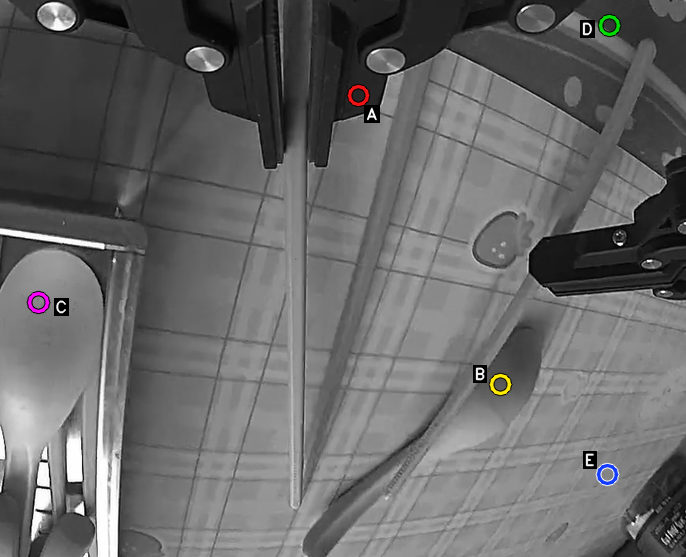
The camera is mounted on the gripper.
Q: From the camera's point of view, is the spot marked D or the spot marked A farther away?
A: The spot marked D
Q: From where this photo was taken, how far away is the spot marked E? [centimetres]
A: Approx. 32.2 cm
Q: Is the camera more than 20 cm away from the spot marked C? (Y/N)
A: N
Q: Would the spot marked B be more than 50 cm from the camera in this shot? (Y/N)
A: N
